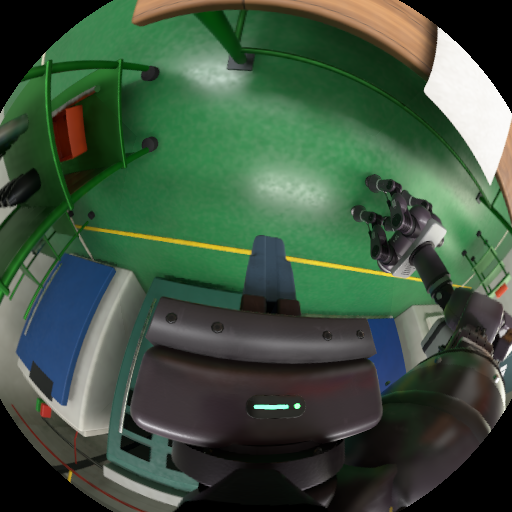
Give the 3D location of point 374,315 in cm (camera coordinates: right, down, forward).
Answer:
(214.3, 107.6, 257.2)

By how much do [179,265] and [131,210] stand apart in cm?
80.5

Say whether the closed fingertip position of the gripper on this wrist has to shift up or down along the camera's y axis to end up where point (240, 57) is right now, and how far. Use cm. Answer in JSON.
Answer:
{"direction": "up", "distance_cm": 94.1}

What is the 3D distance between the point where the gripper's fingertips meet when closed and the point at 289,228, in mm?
1312

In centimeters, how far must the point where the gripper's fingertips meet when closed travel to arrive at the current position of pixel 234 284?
193.9

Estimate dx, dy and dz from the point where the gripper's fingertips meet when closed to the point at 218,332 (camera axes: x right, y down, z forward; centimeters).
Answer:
(-2.0, 2.7, -7.4)

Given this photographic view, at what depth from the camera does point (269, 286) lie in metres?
0.086

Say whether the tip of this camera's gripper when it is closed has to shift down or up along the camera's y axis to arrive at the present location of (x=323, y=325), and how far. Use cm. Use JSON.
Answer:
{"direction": "down", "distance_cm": 2.9}

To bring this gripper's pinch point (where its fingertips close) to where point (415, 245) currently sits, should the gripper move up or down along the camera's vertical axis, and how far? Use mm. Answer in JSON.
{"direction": "up", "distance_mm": 56}

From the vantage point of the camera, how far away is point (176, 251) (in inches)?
66.33

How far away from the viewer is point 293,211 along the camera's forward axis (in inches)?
50.34

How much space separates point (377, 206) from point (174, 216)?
1.684m

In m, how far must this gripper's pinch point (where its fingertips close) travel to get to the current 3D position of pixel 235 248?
1.464

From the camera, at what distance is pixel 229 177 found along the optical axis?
111.4 centimetres

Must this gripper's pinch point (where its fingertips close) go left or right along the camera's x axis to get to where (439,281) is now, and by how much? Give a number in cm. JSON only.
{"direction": "right", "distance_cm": 85.5}

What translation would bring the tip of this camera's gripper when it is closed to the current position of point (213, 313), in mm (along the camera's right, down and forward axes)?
(-22, 21, -68)

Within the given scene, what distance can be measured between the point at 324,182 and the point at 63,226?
98.31 inches

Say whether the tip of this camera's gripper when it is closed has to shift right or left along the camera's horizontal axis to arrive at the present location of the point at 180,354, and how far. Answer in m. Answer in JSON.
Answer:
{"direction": "left", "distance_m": 0.032}

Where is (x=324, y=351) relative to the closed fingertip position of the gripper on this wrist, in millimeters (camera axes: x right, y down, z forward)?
(20, 36, -74)

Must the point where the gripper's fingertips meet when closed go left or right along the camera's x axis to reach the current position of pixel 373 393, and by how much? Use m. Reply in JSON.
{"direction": "right", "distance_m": 0.039}
